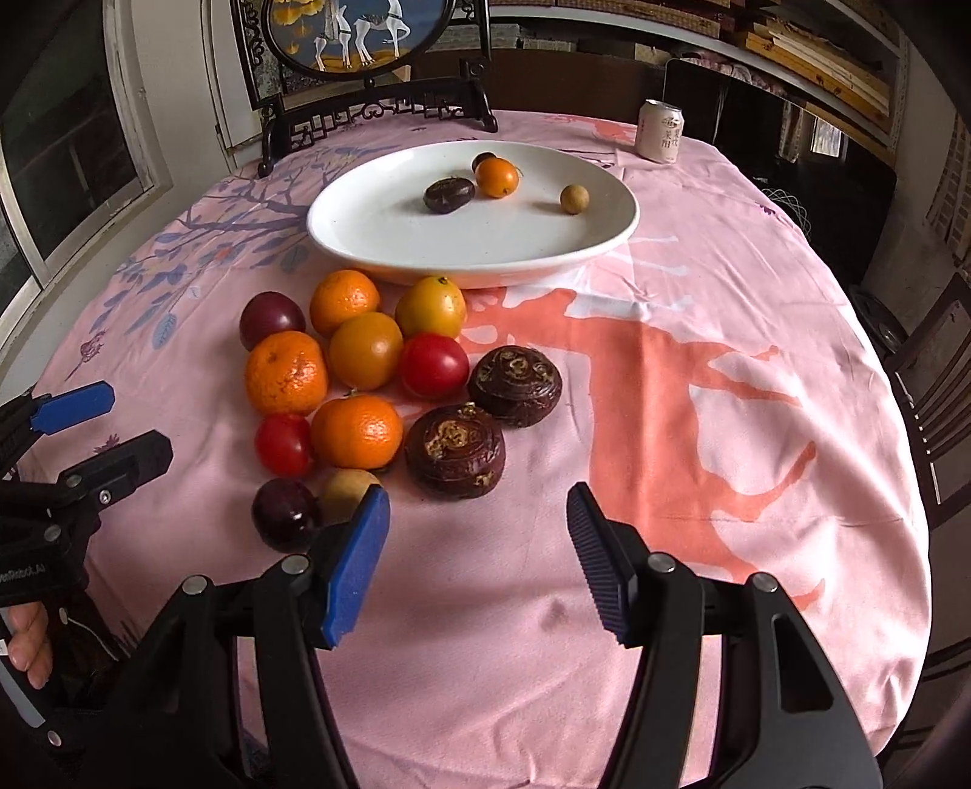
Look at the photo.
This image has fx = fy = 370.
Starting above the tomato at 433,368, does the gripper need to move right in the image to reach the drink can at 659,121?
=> yes
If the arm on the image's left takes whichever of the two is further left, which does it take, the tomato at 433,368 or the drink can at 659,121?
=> the tomato
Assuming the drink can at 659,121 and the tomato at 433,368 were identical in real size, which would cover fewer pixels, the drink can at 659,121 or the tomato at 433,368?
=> the drink can
